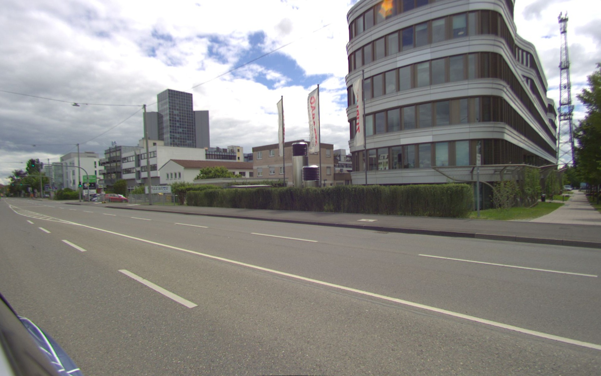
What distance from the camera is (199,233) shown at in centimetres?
1115

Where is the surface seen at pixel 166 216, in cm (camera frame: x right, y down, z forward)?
(-848, 188, 2055)

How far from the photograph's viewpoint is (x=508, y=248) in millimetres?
7527

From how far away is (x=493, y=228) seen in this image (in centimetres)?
975

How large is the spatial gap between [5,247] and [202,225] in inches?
270

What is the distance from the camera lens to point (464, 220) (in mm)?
11576

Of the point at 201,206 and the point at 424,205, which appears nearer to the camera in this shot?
the point at 424,205

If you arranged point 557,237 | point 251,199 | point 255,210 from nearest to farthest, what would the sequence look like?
point 557,237, point 255,210, point 251,199

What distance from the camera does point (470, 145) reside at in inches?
1040

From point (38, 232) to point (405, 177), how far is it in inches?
1040

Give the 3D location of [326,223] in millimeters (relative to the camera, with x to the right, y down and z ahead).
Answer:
(1264, 1481, 12954)

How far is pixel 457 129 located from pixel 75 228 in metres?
27.3

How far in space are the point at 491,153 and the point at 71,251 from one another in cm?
2918

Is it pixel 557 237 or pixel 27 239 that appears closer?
pixel 557 237

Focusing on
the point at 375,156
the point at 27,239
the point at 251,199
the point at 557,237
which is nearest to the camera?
the point at 557,237

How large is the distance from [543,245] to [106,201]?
4952cm

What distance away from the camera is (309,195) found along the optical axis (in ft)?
60.2

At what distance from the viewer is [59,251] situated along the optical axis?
8.25 meters

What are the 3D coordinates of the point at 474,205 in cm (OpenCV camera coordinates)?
(726, 72, 1271)

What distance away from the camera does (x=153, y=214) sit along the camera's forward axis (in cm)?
2265

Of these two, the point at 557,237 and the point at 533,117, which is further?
the point at 533,117

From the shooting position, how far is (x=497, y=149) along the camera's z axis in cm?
2658

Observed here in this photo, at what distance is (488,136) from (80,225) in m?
29.0
